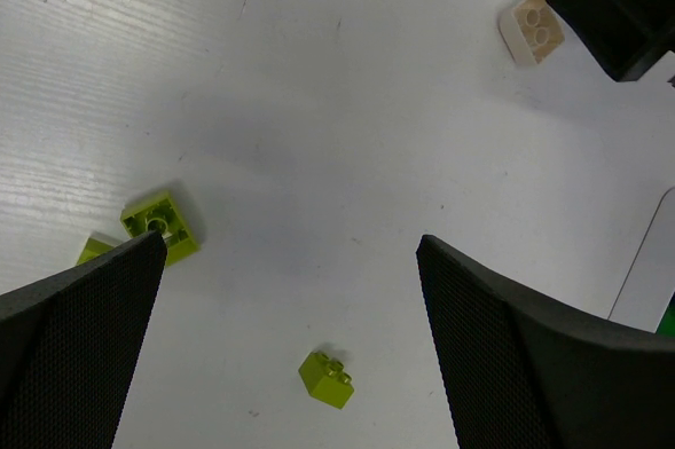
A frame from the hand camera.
Measuring horizontal pixel position from the image's left edge, is the yellow-green lego @ (322, 372) nearer to that edge than the small lego @ (531, 29)?
Options: yes | no
yes
If this photo were rotated 180 degrees, which would then sit nearer the top edge, the yellow-green lego @ (322, 372) or the small lego @ (531, 29)?
Options: the yellow-green lego | the small lego
the yellow-green lego
Measuring horizontal pixel position from the image's left edge, is the yellow-green lego @ (322, 372) farther from that edge than the small lego @ (531, 29)?
Options: yes | no
no
